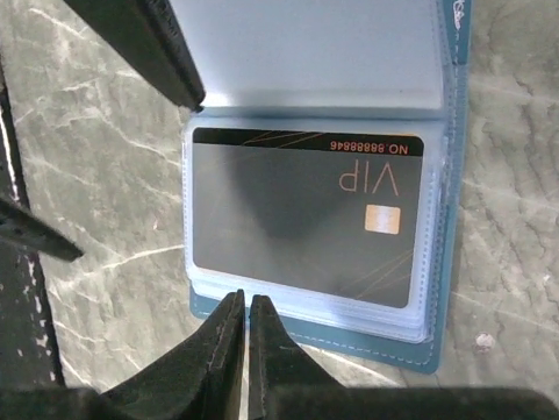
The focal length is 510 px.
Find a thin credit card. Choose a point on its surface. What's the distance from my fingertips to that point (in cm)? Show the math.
Where the fingertips would meet: pixel (245, 306), depth ≈ 14.9 cm
Thin credit card: pixel (305, 205), depth ≈ 17.1 cm
Ahead = object depth - fingertip depth = 17.1 - 14.9 = 2.2 cm
Right of the fingertips ≈ 1.9 cm
Down from the fingertips ≈ -3.1 cm
Total distance = √(ahead² + right² + down²) = √(2.2² + 1.9² + (-3.1)²) = 4.2 cm
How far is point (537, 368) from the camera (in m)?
0.155
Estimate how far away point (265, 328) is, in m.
0.111
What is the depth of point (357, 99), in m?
0.158
